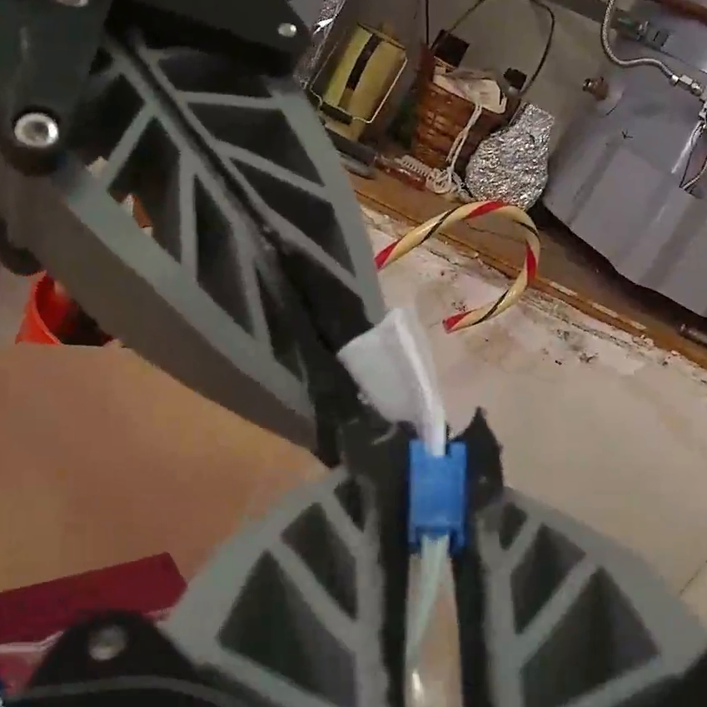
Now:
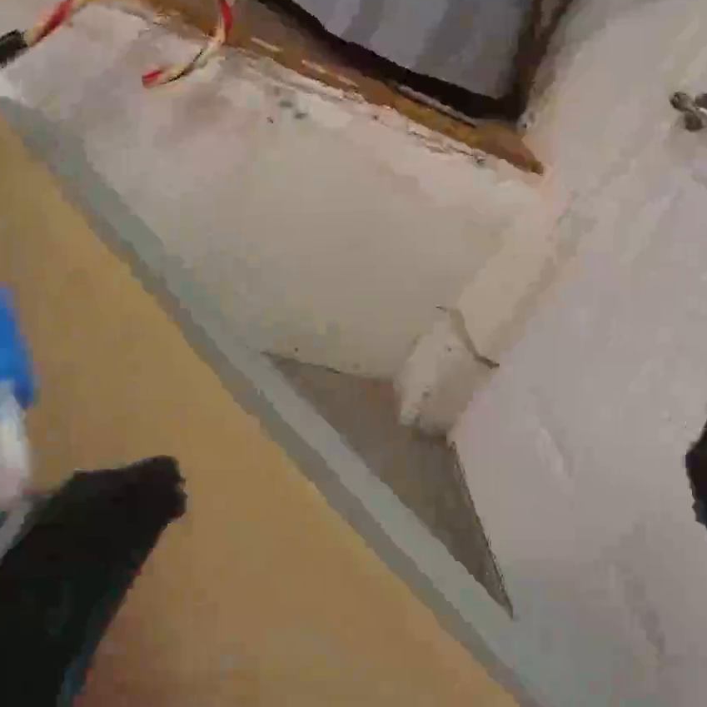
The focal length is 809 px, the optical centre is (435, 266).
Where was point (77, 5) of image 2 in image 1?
[397, 252]
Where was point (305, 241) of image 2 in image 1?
[578, 482]
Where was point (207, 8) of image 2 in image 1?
[510, 253]
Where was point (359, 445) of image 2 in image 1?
out of view
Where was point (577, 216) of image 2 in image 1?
out of view
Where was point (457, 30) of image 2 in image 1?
out of view
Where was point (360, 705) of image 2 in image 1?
out of view
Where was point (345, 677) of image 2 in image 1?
out of view
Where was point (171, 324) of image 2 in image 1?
out of view
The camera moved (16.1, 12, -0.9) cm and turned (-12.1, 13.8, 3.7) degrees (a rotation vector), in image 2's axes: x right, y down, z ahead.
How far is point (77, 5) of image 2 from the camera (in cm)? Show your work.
Match in image 1: (397, 252)
Lens distortion: too large to triangulate
Depth by eye ~ 107.9 cm
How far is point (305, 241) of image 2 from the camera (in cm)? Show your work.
Match in image 1: (578, 482)
Lens distortion: small
With the camera's turn undone = (578, 482) rotated by (12.1, -13.8, -3.7) degrees = (387, 301)
Parallax in x = 387 - 305 = 82 px
Pixels from centre = 387 - 435 = -48 px
Depth = (focal length * move right - pixels from centre * move ahead) / parallax = (809 * 16.1 - (-48) * (-0.9)) / 82 = (13024.9 - 43.2) / 82 = 12981.7 / 82 = 158.3 cm
